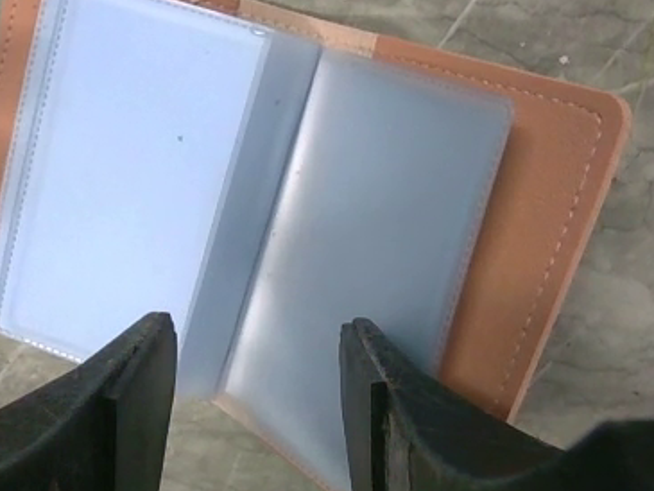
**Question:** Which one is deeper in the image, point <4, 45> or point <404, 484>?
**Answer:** Point <4, 45>.

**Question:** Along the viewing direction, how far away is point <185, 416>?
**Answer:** ~19.9 cm.

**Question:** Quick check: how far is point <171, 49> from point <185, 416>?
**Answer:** ~10.1 cm.

